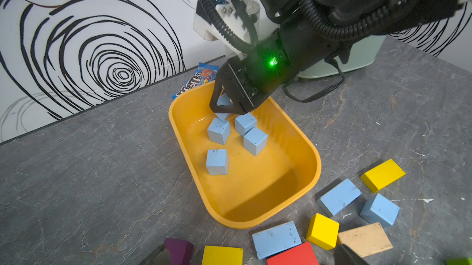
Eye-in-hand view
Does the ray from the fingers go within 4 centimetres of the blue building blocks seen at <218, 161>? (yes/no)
No.
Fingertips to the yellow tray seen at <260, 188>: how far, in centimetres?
18.9 centimetres.
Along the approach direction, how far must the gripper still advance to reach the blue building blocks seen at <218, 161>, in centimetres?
17.4 centimetres.
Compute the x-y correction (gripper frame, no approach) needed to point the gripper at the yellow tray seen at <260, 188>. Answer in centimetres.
Right by 1.4 centimetres, down by 9.4 centimetres.
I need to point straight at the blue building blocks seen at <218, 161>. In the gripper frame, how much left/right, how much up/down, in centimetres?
Left by 5.2 centimetres, down by 5.4 centimetres.
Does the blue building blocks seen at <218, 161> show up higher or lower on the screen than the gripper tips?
Higher.
